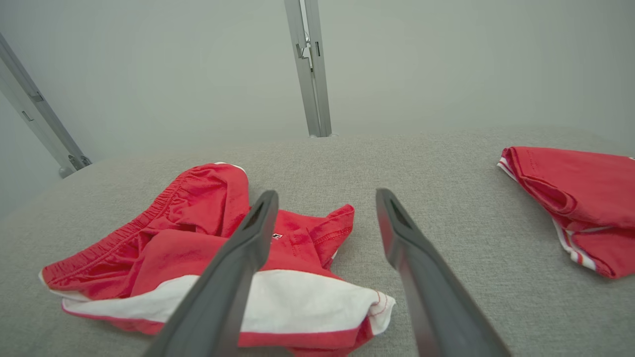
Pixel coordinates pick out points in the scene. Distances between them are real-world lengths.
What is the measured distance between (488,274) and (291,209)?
20.0cm

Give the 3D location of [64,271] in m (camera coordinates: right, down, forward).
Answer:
(-0.219, 0.082, 0.202)

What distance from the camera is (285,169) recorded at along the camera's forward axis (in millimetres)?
371

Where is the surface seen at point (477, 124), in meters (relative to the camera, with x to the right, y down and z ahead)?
(0.466, -0.153, 0.698)

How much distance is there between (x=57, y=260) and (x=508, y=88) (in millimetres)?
958

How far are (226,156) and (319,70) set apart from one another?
15.43 inches

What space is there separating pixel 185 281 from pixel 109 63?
0.930 meters

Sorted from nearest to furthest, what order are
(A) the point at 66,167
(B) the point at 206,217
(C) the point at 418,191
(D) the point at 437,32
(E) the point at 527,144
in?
(B) the point at 206,217 < (C) the point at 418,191 < (E) the point at 527,144 < (D) the point at 437,32 < (A) the point at 66,167

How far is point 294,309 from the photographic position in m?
0.156

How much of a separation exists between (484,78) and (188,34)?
819mm

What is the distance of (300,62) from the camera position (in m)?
0.678

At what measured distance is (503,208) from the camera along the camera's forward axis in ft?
0.833

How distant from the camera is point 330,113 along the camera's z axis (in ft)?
2.463

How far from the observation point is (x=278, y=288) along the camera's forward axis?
0.543 feet

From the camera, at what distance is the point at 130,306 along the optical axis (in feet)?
0.577

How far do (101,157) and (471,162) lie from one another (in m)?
1.306

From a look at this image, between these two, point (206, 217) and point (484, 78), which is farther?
point (484, 78)

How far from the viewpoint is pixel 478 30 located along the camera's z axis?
0.575 metres

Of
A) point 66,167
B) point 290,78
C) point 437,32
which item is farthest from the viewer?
point 66,167

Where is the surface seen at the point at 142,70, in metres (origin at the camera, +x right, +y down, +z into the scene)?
(-0.554, -0.342, 0.761)

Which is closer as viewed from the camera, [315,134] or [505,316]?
[505,316]

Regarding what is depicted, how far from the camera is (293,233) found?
21.4 cm

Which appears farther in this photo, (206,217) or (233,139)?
(233,139)
